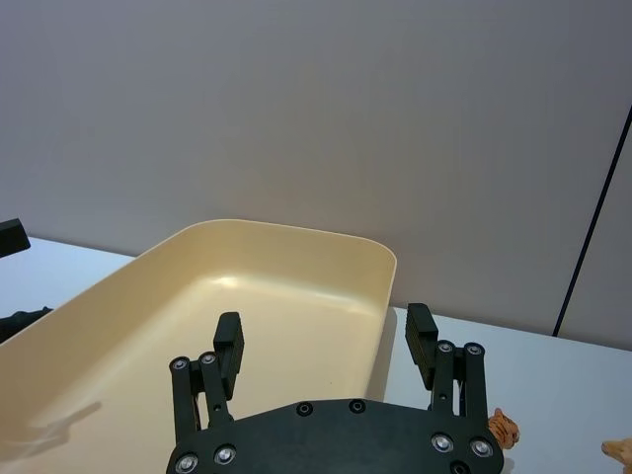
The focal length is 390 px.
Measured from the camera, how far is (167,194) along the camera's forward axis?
1.630 feet

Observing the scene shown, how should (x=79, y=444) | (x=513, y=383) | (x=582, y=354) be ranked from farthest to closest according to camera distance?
(x=582, y=354)
(x=513, y=383)
(x=79, y=444)

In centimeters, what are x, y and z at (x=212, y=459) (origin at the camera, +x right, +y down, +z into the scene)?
(-2.8, 5.9, 10.1)

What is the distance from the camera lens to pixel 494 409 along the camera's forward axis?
340mm

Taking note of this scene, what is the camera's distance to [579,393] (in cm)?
36.0

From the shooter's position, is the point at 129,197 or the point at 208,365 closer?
the point at 208,365

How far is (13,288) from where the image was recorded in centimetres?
48.4

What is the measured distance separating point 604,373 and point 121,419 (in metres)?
0.45

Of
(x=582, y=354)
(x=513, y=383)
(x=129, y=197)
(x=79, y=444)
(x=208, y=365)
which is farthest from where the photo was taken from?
(x=129, y=197)

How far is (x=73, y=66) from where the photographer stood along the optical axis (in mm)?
458

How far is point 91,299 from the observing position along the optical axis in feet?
1.13

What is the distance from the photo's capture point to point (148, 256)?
405mm

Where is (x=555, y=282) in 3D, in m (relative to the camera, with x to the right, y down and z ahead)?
(0.251, 0.049, 0.407)

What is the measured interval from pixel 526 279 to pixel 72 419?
0.45 meters

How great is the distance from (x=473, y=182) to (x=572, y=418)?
0.757ft

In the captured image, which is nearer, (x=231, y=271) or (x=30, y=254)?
(x=231, y=271)

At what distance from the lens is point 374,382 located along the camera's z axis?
1.188 feet

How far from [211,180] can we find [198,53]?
14.0 cm

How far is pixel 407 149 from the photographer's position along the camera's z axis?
0.40 meters

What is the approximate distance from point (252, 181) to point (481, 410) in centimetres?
37.4

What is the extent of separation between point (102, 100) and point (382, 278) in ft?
1.30

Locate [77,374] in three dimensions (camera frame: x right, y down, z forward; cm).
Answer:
(-20.7, 11.9, 33.1)

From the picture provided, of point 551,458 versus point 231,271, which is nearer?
point 551,458
